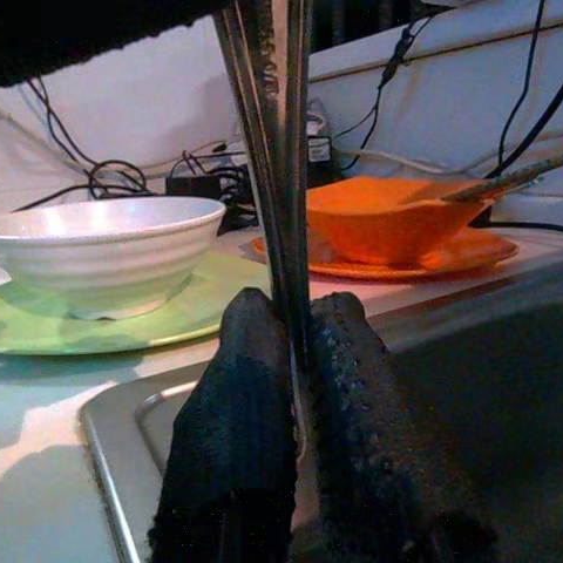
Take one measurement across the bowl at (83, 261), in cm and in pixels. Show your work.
True size ≈ 12.1 cm
Endpoints: (3, 268), (204, 251)
Size in the image = √((204 − 3)² + (268 − 251)²) = 202 px
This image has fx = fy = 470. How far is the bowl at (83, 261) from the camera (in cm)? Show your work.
Distance from the camera = focal length × true size / size in the image = 470 × 12.1 / 202 = 28.2 cm
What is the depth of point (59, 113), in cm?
73.3
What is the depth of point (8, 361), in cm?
28.3
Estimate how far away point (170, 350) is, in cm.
28.1
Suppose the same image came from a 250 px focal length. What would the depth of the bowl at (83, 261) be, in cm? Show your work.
Distance from the camera = focal length × true size / size in the image = 250 × 12.1 / 202 = 15.0 cm
